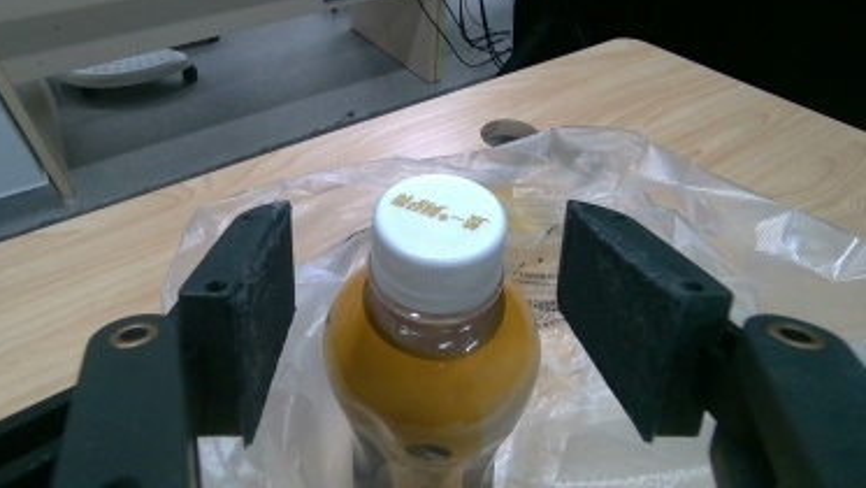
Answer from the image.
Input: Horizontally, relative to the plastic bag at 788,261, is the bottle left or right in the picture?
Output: left
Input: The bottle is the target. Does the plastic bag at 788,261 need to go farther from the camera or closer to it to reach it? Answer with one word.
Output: closer
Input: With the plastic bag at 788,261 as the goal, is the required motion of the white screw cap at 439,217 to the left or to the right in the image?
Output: right
